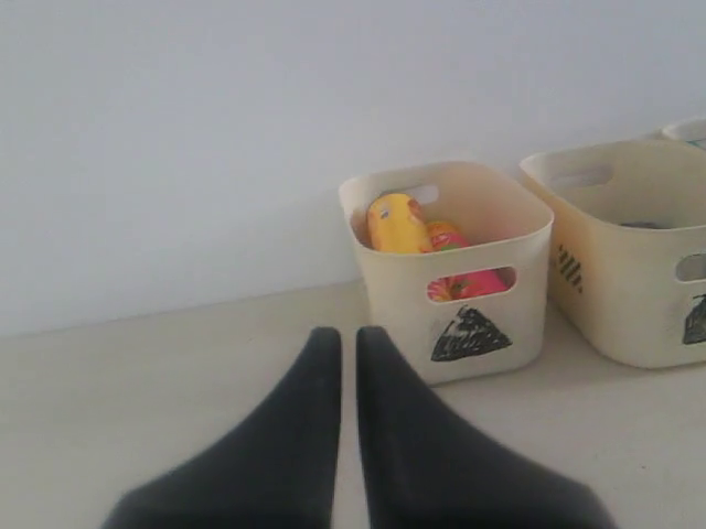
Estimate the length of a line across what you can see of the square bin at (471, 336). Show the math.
True size: about 15.8 cm
Edge pixels: (365, 286), (547, 251)
Apparent size = sqrt((547 - 365)^2 + (286 - 251)^2) = 185 px
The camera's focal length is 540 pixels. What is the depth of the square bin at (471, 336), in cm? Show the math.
Depth = focal length * true size / apparent size = 540 * 15.8 / 185 = 46.1 cm
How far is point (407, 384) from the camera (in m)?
0.087
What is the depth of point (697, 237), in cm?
41.5
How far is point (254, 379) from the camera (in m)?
0.551
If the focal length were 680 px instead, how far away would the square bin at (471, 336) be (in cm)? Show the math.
Depth = focal length * true size / apparent size = 680 * 15.8 / 185 = 58.1 cm
